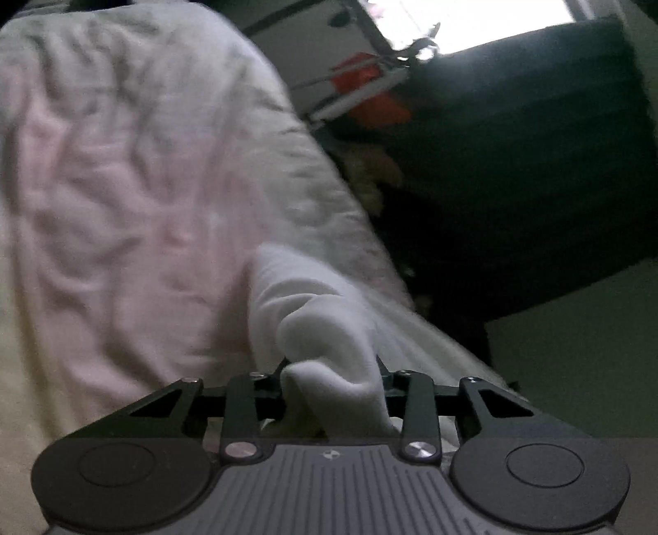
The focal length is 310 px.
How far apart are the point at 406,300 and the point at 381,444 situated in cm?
74.8

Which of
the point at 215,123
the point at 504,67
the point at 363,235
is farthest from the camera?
the point at 504,67

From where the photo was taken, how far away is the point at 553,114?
1.140m

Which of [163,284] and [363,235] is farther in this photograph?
[363,235]

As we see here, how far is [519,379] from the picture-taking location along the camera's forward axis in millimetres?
1587

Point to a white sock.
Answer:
(321, 329)

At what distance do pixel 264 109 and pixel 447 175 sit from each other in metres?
1.307

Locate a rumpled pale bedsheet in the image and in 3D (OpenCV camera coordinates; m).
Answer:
[123, 185], at (-0.167, -0.080, 0.192)

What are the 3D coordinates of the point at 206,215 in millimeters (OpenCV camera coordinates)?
(-133, -74, 294)

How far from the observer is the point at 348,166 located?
52.51 inches

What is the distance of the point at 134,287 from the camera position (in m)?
0.188

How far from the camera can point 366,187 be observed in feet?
4.245

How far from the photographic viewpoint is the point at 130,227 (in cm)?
19.4

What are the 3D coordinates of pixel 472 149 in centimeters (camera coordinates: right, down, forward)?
(73.2, -72.3, 138.7)

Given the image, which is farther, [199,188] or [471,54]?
[471,54]

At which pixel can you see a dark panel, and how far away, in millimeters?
[535, 144], 1271 millimeters

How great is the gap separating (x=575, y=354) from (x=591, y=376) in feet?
0.639

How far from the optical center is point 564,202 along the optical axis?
1.402 meters

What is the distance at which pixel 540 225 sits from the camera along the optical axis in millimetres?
1526

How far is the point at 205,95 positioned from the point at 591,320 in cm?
228.2
